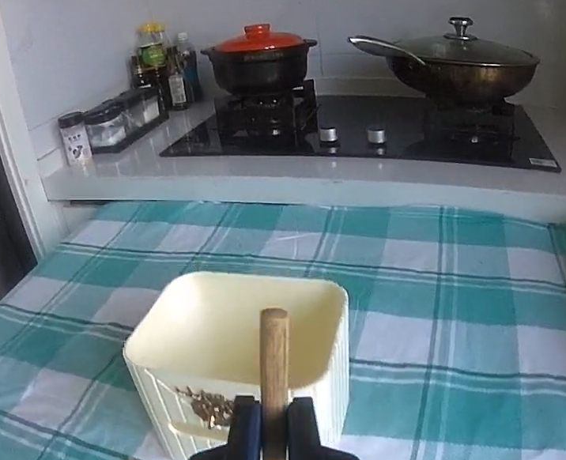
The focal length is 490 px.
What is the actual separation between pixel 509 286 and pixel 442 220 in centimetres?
17.4

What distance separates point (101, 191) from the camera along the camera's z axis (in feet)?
2.978

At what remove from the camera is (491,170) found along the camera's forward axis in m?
0.749

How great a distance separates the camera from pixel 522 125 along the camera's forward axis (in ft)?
3.059

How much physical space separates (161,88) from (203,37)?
0.661 ft

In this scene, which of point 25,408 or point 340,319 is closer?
point 340,319

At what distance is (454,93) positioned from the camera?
82.5 centimetres

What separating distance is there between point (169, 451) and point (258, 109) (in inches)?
30.27

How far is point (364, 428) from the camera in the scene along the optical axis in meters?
0.411

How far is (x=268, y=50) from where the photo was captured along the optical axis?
3.054 feet

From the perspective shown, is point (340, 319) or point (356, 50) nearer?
point (340, 319)

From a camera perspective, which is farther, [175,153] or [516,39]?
[516,39]

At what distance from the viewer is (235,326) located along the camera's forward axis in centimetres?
43.3

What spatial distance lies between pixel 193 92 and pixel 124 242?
2.190ft

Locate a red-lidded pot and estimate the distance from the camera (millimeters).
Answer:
(259, 58), 941 millimeters

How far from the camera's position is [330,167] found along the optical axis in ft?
2.623

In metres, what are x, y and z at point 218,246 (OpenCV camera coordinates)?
(-0.096, 0.024, 0.719)

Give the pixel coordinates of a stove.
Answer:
[358,137]

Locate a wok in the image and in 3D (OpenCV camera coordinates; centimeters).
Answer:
(461, 66), at (30.8, -28.9, 77.5)

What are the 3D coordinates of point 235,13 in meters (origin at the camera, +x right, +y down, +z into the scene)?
(-0.124, -0.593, 1.231)
